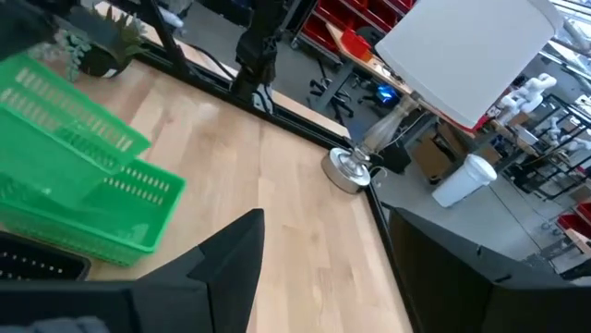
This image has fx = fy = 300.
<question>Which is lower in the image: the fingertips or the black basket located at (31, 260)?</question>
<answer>the black basket located at (31, 260)</answer>
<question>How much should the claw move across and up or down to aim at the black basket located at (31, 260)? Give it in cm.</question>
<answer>left: 23.1 cm and down: 10.2 cm</answer>
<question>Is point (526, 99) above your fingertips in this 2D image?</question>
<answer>yes</answer>
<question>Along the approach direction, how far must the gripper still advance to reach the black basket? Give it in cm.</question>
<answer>about 10.7 cm</answer>
